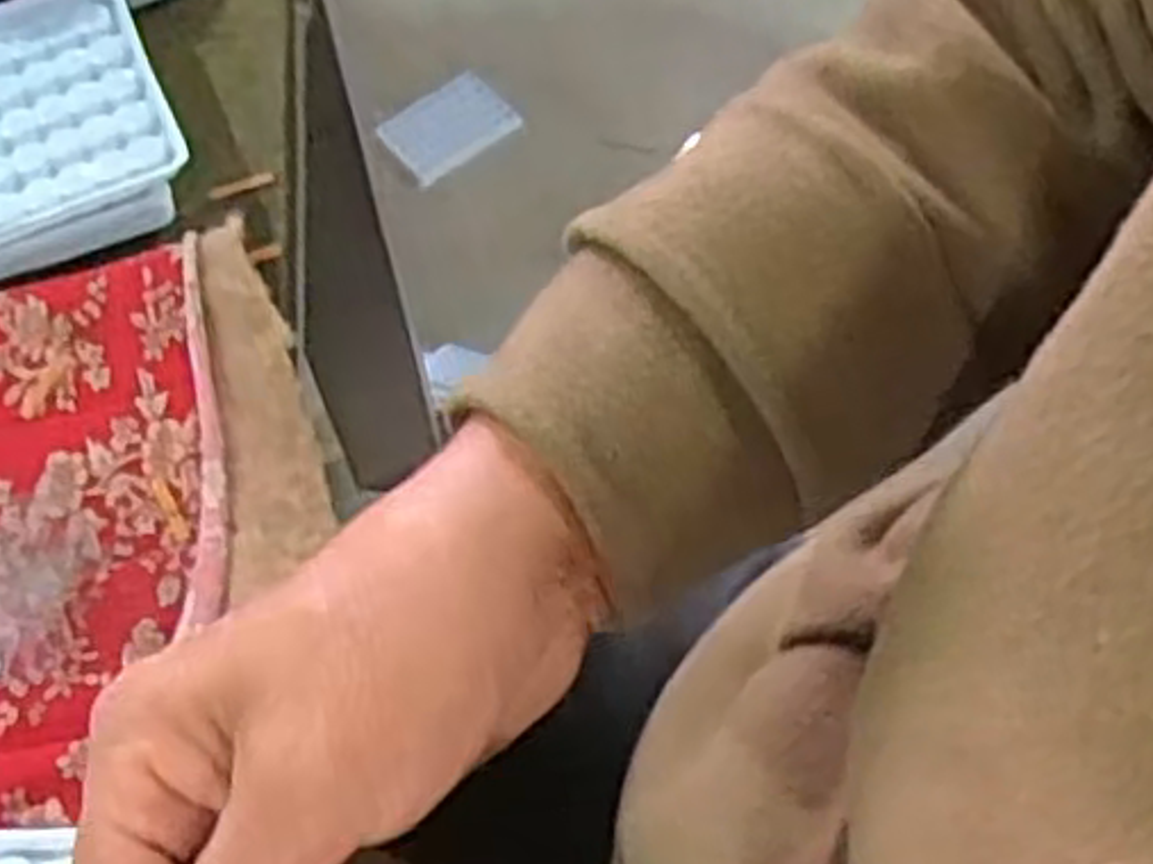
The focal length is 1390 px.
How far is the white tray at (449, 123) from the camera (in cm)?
137.1
